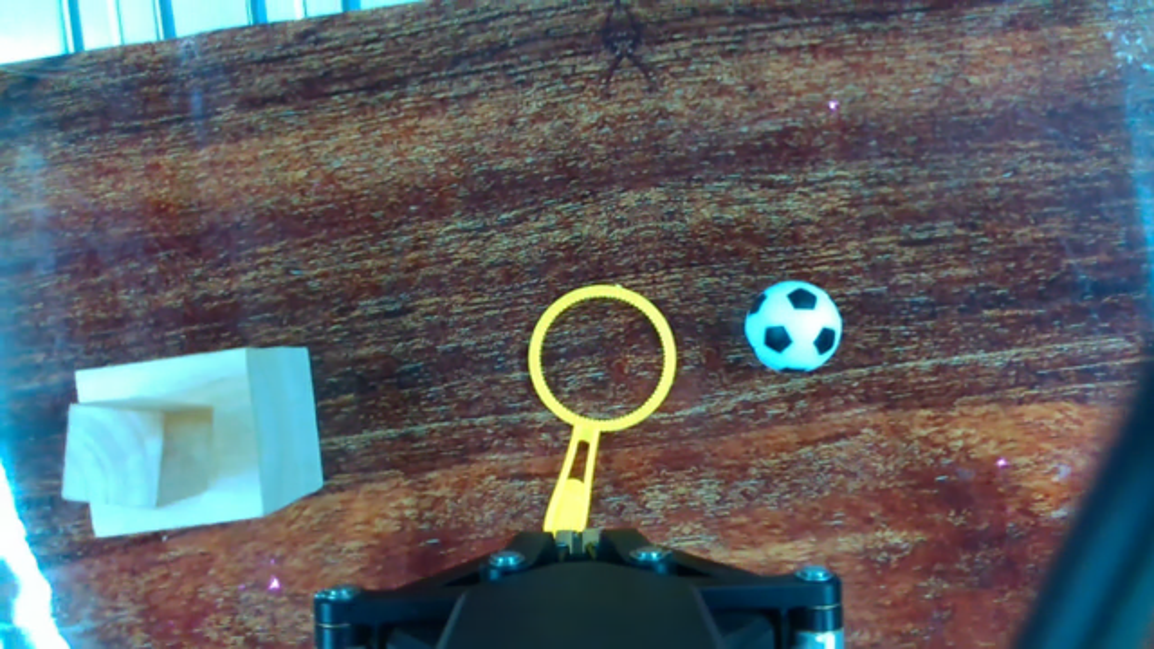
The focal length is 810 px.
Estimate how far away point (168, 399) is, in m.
0.267
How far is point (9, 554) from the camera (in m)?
0.331
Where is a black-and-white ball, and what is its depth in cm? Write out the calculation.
Pixel: (796, 318)
Endpoints: (745, 326), (841, 326)
Span in the image = 841 - 745 = 96 px
True span: about 3.4 cm
Distance = focal length * true span / span in the image = 810 * 3.4 / 96 = 28.7 cm
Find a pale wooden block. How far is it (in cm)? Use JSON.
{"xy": [249, 384], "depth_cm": 27.2}
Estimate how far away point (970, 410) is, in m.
0.320
